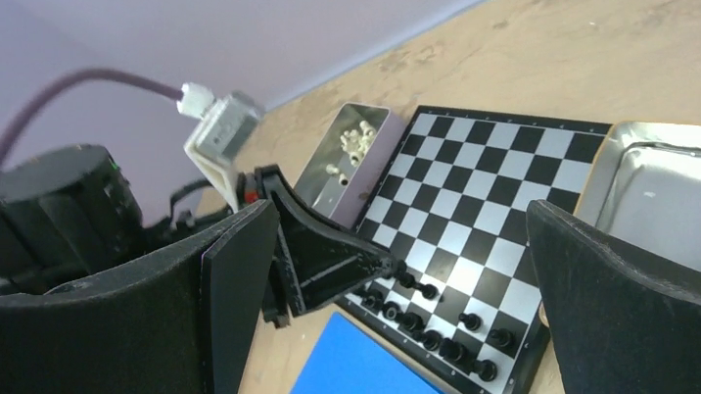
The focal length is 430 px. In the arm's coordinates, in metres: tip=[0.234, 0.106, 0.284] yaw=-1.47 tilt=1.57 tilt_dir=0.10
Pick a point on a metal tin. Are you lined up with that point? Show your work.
Metal tin: pixel (676, 193)
Where the gripper would land if lowered straight down: (607, 362)
Offset right in the picture ≈ 0.090 m
Offset up in the picture ≈ 0.121 m
Picture right, in the arm's axes = (cos(yaw), sin(yaw)) = (cos(-1.47), sin(-1.47)) = (0.101, -0.995)
Picture up, in the arm's axes = (-sin(yaw), cos(yaw)) = (0.995, 0.101)
Move = offset right · picture right + offset up · picture up = 0.090 · (0.101, -0.995) + 0.121 · (0.995, 0.101) = (0.129, -0.077) m
New position = tip + move = (0.234, 0.106) + (0.129, -0.077) = (0.363, 0.029) m
Distance to move = √(0.129² + (-0.077)²) = 0.150 m
Lined up (within 0.02 m)? 0.150 ≥ 0.02, so no
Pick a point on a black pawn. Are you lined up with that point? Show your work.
Black pawn: pixel (471, 320)
Where the gripper would land if lowered straight down: (607, 362)
Offset right in the picture ≈ -0.102 m
Offset up in the picture ≈ 0.048 m
Picture right, in the arm's axes = (cos(yaw), sin(yaw)) = (cos(-1.47), sin(-1.47)) = (0.101, -0.995)
Picture up, in the arm's axes = (-sin(yaw), cos(yaw)) = (0.995, 0.101)
Move = offset right · picture right + offset up · picture up = -0.102 · (0.101, -0.995) + 0.048 · (0.995, 0.101) = (0.037, 0.106) m
New position = tip + move = (0.234, 0.106) + (0.037, 0.106) = (0.271, 0.212) m
Distance to move = √(0.037² + 0.106²) = 0.112 m
Lined up (within 0.02 m)? 0.112 ≥ 0.02, so no
